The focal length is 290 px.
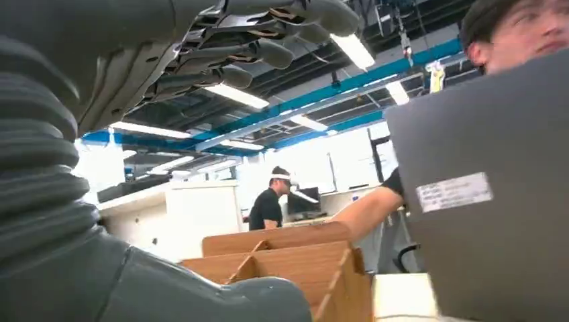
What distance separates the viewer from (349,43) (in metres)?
2.64

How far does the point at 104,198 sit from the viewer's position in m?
0.74
